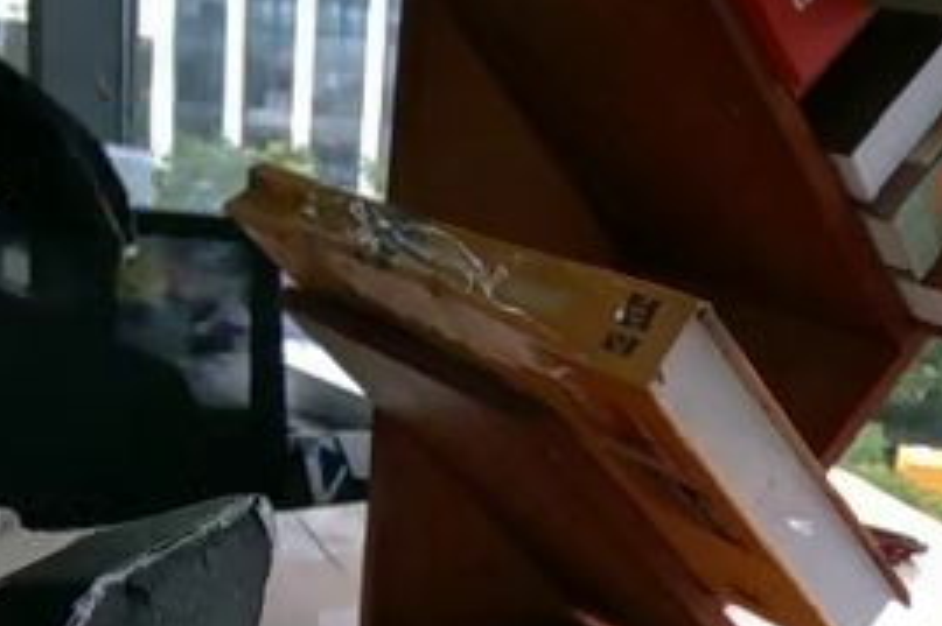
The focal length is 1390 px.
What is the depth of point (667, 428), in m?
0.33
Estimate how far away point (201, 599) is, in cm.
8.9
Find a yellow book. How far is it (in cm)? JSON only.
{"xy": [621, 354], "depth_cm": 32.5}
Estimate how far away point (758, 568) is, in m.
0.39
